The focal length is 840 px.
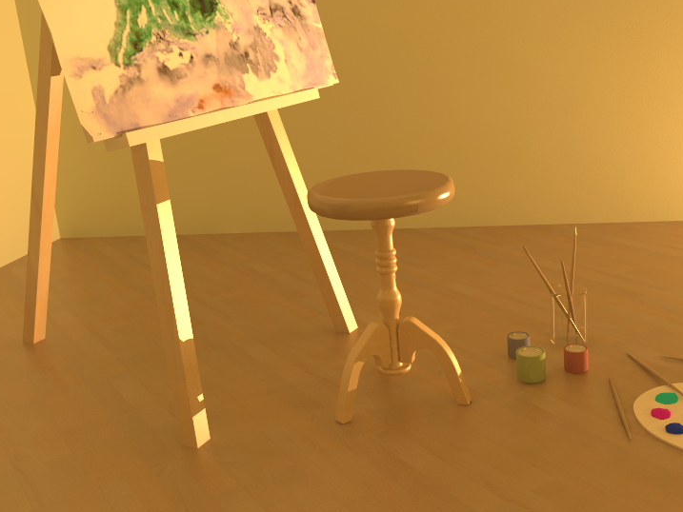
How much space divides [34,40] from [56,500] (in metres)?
2.73

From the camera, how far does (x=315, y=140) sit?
373 cm

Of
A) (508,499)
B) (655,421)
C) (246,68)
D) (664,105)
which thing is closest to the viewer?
(508,499)

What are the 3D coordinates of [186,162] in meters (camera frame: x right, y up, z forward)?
(-0.72, 0.43, 3.91)

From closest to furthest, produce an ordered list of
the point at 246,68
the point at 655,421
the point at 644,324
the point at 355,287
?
1. the point at 655,421
2. the point at 246,68
3. the point at 644,324
4. the point at 355,287

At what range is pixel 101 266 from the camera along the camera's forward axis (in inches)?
142

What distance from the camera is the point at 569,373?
2172 mm

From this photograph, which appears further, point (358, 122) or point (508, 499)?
point (358, 122)

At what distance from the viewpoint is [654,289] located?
270 centimetres

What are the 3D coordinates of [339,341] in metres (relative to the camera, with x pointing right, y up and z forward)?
(-0.01, -0.26, 2.53)

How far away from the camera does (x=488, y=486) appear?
1.70 m

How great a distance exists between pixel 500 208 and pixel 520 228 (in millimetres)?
128

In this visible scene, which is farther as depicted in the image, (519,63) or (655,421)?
(519,63)

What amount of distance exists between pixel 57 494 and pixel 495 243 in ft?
6.78

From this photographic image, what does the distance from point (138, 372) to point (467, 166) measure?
1.77 metres

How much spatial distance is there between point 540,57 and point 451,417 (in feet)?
6.26

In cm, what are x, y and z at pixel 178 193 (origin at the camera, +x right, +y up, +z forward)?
(-77, 29, 397)

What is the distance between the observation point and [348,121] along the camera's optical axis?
3.67 metres

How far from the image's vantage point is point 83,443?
205cm

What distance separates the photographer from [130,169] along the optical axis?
4.00 m

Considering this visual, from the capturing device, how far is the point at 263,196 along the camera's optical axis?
12.7 ft

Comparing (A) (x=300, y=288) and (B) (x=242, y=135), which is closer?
(A) (x=300, y=288)

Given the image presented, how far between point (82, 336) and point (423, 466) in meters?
1.44
